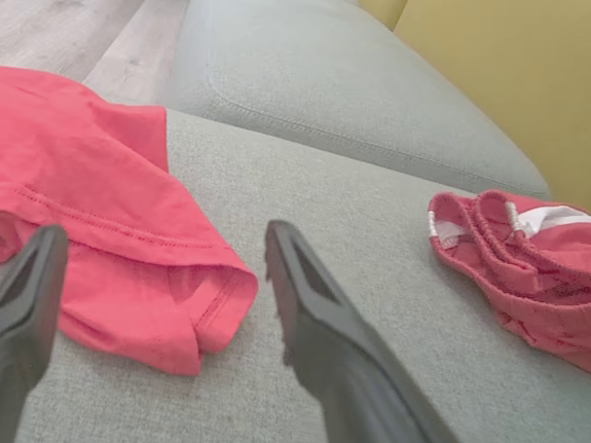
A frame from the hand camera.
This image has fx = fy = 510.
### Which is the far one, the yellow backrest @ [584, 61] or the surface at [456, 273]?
the yellow backrest @ [584, 61]

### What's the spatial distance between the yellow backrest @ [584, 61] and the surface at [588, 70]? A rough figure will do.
around 2cm

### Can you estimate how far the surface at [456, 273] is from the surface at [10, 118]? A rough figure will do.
around 31cm

